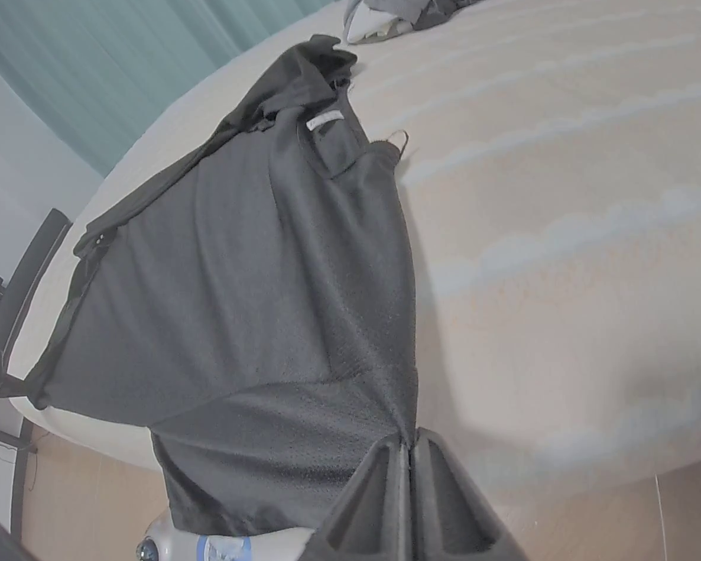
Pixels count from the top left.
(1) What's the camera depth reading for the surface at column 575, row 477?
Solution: The depth is 7.6 cm.
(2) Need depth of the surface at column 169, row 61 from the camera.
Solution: About 143.9 cm.
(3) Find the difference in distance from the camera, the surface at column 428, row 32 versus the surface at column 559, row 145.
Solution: Around 17.2 cm, I think.
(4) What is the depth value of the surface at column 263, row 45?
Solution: 94.0 cm.
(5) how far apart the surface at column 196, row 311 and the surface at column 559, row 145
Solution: 23.5 cm
